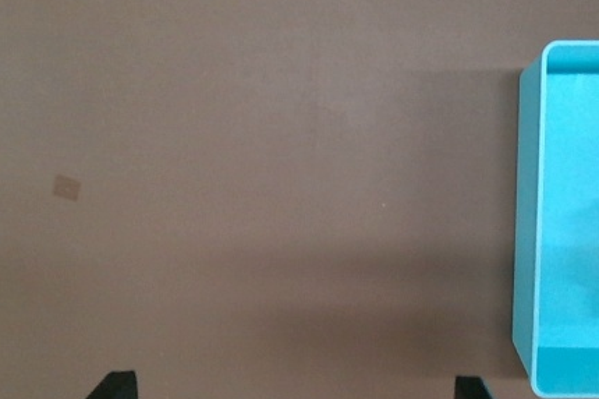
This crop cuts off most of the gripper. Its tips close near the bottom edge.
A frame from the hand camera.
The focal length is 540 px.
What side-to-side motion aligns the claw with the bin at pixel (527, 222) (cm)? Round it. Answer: Right by 20 cm.
